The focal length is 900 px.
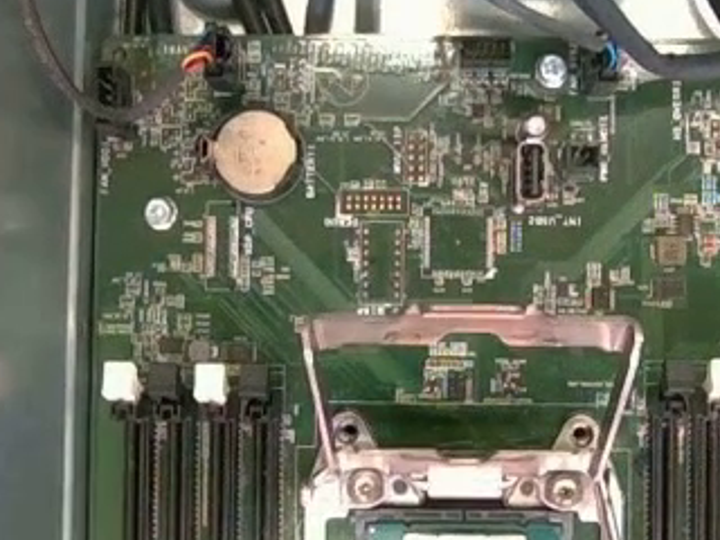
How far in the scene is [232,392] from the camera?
20.8cm

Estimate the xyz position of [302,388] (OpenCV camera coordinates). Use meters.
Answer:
(-0.013, 0.028, 0.213)

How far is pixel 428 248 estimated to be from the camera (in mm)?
215

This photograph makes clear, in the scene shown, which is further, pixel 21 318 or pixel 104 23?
pixel 104 23

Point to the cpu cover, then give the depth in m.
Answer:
[471, 334], 0.210 m

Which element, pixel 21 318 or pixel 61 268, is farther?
pixel 61 268

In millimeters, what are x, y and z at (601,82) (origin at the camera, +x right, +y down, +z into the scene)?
(56, -43, 204)

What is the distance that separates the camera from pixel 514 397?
21.0 centimetres

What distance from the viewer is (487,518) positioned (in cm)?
20.4

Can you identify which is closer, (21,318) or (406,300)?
(21,318)

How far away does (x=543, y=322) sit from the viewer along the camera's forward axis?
20.4cm

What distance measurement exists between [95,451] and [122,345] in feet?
0.09

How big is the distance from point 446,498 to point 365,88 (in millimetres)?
99

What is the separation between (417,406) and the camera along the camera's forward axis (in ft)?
0.70

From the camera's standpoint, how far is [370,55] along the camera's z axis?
0.22m

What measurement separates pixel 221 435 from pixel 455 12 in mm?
122

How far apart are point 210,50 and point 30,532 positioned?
0.366 ft

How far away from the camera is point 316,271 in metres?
0.22
